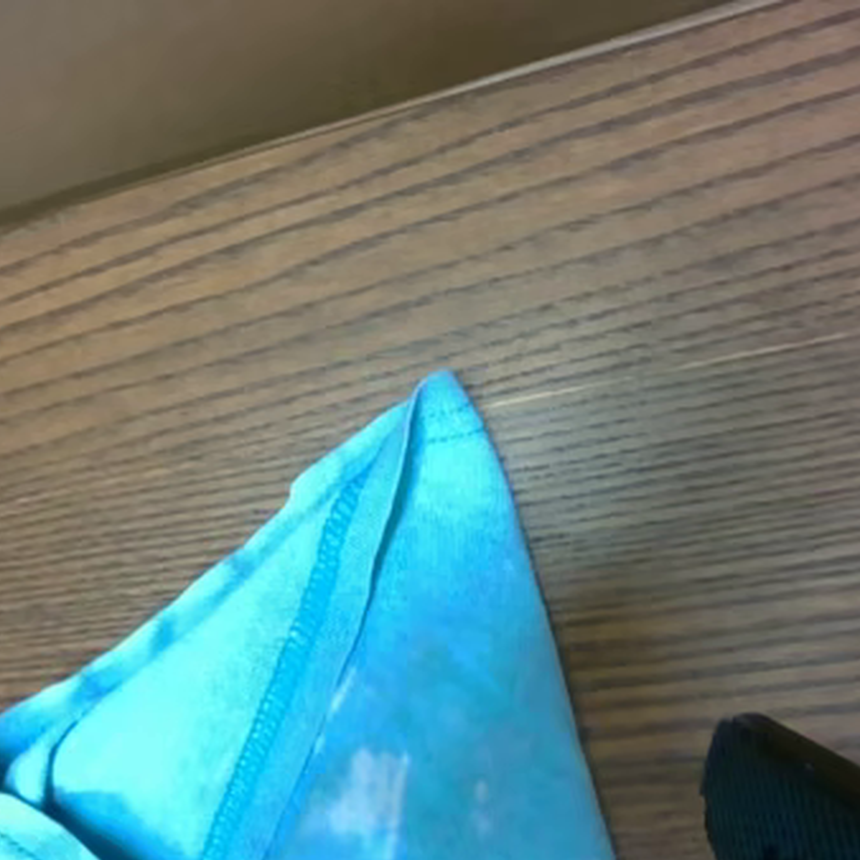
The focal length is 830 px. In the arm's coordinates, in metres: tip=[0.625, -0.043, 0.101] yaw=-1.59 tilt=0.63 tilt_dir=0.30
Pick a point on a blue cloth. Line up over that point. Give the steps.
Blue cloth: at (306, 759)
Going straight down, the gripper lands at: (417, 671)
Offset right in the picture ≈ -0.028 m
Offset up in the picture ≈ -0.022 m
Picture right, in the arm's axes = (cos(yaw), sin(yaw)) = (cos(-1.59), sin(-1.59)) = (-0.019, -1.000)
Picture up, in the arm's axes = (-sin(yaw), cos(yaw)) = (1.000, -0.019)
Move = offset right · picture right + offset up · picture up = -0.028 · (-0.019, -1.000) + (-0.022) · (1.000, -0.019) = (-0.021, 0.028) m
Goal = tip + move = (0.625, -0.043) + (-0.021, 0.028) = (0.604, -0.015) m
Length of the move = √((-0.021)² + 0.028²) = 0.035 m
Lined up before the move (within 0.02 m)? 0.035 ≥ 0.02, so no
